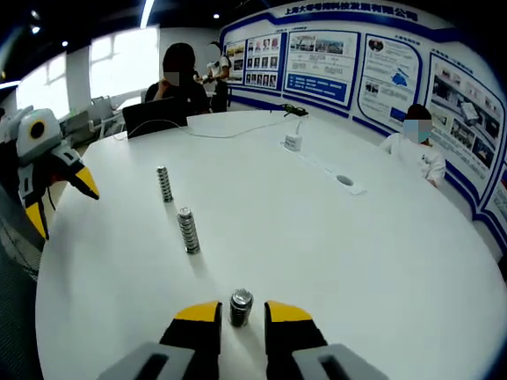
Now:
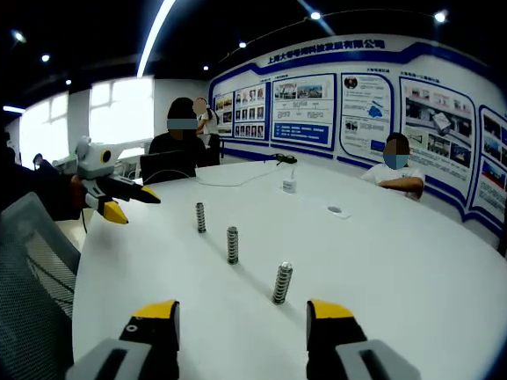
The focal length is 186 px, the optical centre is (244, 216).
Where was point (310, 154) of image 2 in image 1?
[324, 109]
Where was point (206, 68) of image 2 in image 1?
[216, 16]
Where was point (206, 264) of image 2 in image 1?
[161, 250]
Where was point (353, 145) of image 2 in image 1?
[372, 108]
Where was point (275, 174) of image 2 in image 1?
[279, 126]
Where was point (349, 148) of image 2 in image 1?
[367, 110]
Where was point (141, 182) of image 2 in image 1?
[124, 136]
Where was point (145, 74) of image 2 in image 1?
[149, 24]
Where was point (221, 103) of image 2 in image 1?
[232, 50]
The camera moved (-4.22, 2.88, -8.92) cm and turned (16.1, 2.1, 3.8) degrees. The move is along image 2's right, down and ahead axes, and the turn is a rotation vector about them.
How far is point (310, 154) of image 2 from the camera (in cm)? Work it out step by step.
In image 1: (324, 109)
Lens distortion: too large to triangulate
Depth by eye ≈ 232.7 cm
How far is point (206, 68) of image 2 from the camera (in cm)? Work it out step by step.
In image 1: (216, 16)
Lens distortion: too large to triangulate
Depth by eye ≈ 318.5 cm
